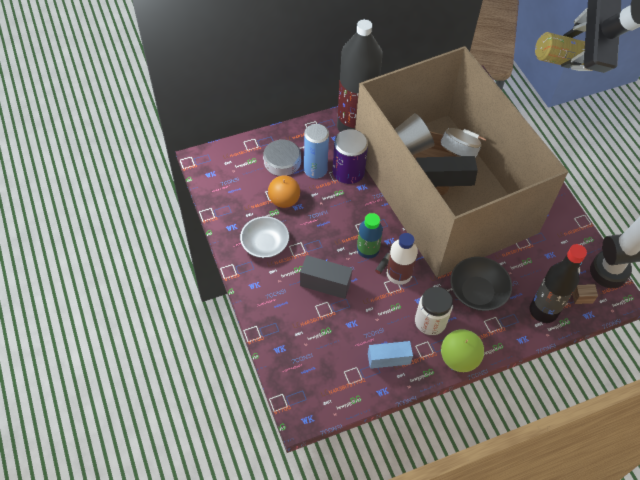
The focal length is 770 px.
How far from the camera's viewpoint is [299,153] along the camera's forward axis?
68.91 inches

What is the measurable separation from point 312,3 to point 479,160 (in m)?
0.520

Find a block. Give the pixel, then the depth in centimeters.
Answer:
(390,354), 148.2 centimeters

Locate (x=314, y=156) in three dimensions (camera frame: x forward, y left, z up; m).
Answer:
(1.684, 0.012, 0.182)

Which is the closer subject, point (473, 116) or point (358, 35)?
point (358, 35)

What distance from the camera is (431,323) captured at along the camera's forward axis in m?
1.503

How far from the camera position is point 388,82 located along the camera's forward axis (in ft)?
5.425

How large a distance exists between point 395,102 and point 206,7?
457 mm

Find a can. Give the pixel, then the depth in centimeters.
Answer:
(350, 156), 166.1 centimeters

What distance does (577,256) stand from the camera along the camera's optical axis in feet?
4.550

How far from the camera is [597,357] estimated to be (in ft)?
8.187

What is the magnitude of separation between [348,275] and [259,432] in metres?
0.966

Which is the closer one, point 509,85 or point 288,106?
point 288,106

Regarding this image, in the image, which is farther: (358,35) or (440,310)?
(358,35)

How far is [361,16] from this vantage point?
5.830 feet

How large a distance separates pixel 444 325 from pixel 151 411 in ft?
3.899

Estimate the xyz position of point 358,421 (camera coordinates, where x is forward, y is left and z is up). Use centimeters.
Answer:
(145.4, -7.2, -34.2)

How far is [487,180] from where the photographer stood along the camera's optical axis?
5.775ft

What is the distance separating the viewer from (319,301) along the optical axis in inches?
62.48
